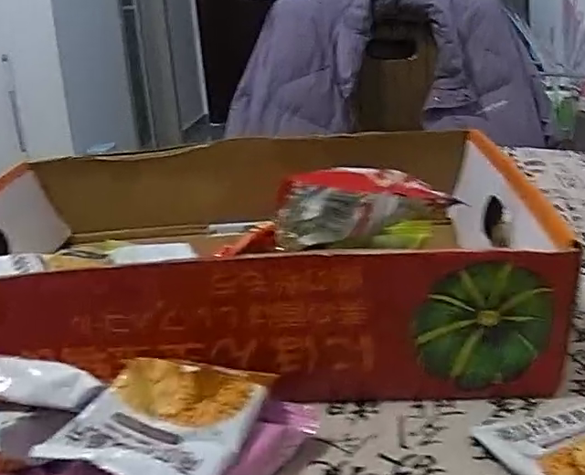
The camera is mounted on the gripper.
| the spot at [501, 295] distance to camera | 0.260m. |
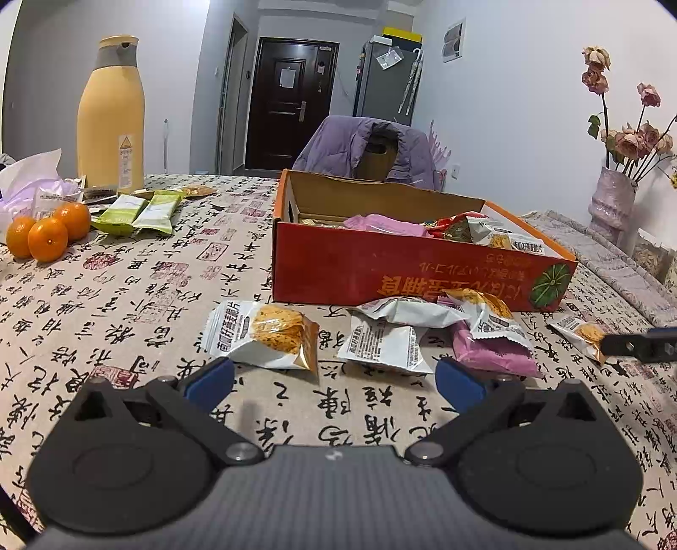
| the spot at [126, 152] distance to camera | 0.434m. |
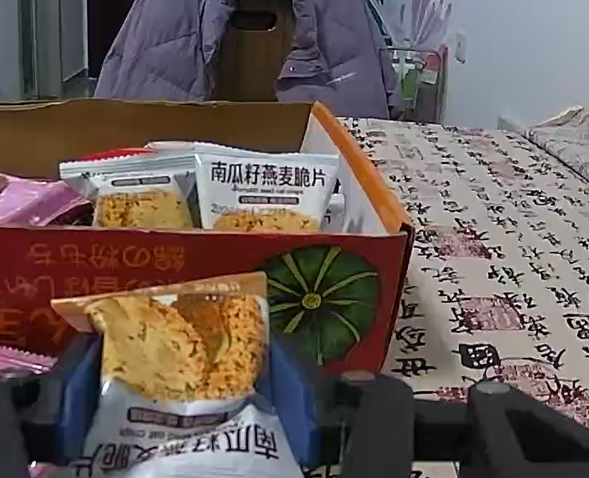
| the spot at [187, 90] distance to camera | 1.181m. |
